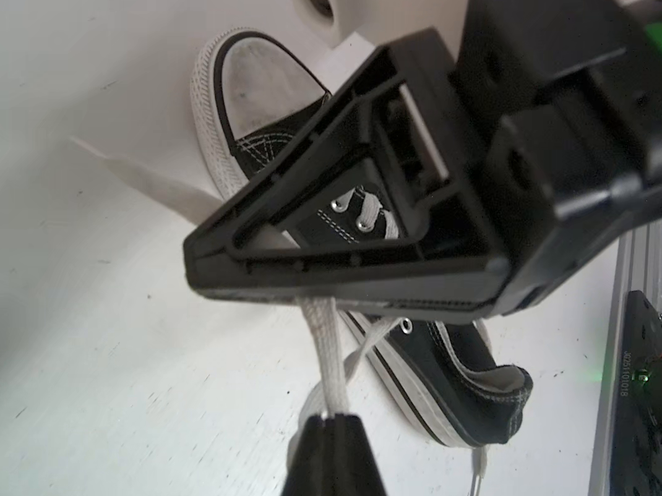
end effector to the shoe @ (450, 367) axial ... 4.0 in
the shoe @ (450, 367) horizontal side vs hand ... Right
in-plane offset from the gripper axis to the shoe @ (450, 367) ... Right by 2.4 in, then down by 3.6 in
